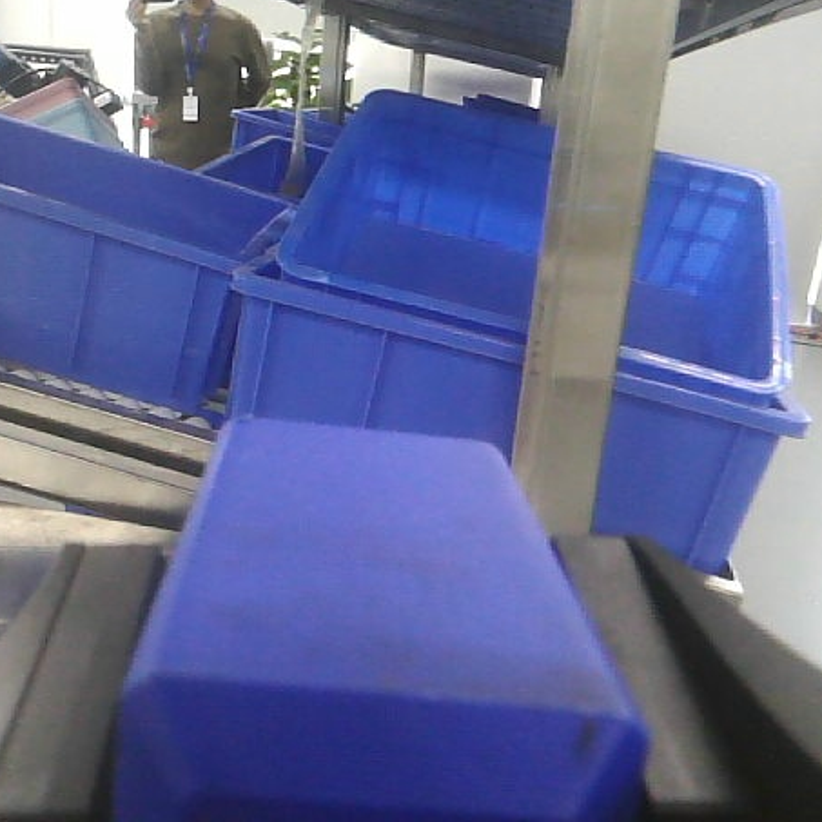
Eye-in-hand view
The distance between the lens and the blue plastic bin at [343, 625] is 77mm.
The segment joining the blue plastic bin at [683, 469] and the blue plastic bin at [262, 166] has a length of 911mm.
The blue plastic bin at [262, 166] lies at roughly 1430mm from the camera.
